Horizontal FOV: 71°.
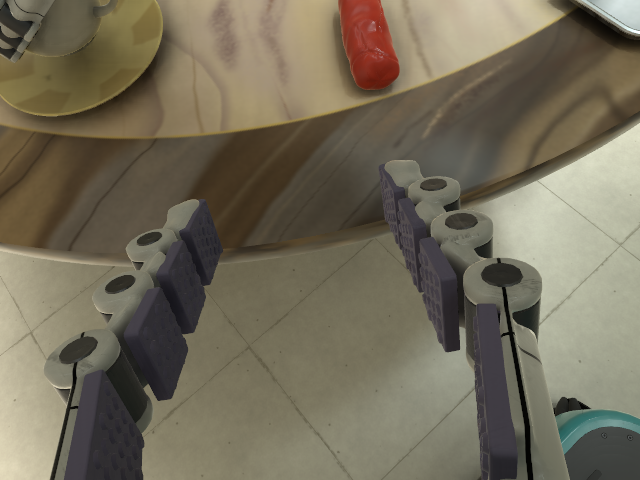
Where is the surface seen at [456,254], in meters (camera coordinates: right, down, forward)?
(0.031, 0.003, 0.102)

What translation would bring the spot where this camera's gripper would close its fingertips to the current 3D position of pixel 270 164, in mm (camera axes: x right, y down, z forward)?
(-29, -53, 186)

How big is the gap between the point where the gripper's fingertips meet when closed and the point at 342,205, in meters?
0.17

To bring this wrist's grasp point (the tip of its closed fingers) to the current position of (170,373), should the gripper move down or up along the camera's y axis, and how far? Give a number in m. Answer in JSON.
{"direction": "down", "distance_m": 0.035}

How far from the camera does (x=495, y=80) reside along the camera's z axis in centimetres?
34.0

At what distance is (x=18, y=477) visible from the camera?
1003mm

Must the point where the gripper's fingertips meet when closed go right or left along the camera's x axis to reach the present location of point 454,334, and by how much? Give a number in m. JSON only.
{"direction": "right", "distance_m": 0.038}

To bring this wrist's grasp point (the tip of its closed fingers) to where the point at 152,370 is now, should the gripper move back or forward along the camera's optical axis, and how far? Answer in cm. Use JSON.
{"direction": "back", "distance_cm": 4.5}

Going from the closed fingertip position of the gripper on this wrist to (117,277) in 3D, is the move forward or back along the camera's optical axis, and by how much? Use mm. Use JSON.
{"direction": "back", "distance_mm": 30}

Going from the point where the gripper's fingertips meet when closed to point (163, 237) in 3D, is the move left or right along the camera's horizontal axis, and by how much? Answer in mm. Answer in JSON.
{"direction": "left", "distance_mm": 40}

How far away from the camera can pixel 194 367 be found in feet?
3.44

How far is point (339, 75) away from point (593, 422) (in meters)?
0.68

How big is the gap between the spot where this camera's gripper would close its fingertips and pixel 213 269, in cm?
3.3

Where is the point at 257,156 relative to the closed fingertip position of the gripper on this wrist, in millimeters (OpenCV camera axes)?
(-40, -60, 190)

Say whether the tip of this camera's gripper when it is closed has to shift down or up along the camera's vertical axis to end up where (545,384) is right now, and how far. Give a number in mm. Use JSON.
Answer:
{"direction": "down", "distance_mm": 28}

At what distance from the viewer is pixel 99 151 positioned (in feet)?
1.18

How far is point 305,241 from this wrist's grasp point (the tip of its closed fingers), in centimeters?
16.6

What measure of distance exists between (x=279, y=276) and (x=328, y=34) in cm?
78.4

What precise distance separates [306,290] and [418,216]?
977 mm

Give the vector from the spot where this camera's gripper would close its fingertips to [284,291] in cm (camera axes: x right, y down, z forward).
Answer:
(-7.9, 12.8, 94.2)
